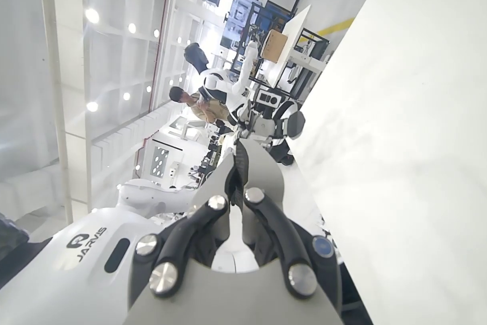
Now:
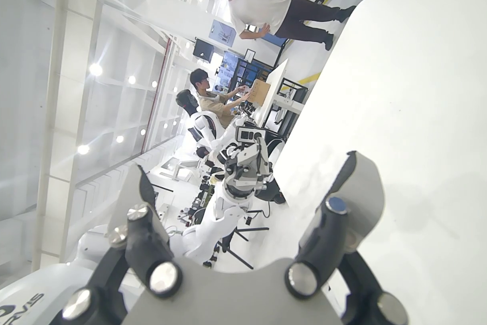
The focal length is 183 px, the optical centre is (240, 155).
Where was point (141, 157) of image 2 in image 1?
[149, 116]
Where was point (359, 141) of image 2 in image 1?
[377, 109]
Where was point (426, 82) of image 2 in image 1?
[456, 53]
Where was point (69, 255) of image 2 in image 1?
[95, 202]
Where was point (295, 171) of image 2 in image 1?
[309, 135]
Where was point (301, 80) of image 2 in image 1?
[322, 31]
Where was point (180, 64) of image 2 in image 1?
[183, 8]
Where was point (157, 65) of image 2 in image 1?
[158, 9]
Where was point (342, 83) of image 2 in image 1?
[370, 44]
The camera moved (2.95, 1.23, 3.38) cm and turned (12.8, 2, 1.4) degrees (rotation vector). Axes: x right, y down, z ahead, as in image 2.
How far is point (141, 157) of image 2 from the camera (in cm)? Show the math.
Match in image 1: (149, 116)
Lens distortion: small
Without the rotation = (149, 116) rotated by (-12.8, -2, -1.4) degrees = (142, 159)
Disparity in y = 159 − 157 = 2 px, too small to triangulate
Depth by eye ≈ 491.5 cm
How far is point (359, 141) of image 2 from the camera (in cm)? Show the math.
Match in image 1: (377, 109)
Lens distortion: small
Without the rotation = (377, 109) rotated by (-12.8, -2, -1.4) degrees = (363, 148)
Disparity in y = 148 − 141 = 7 px, too small to triangulate
Depth by eye ≈ 32.5 cm
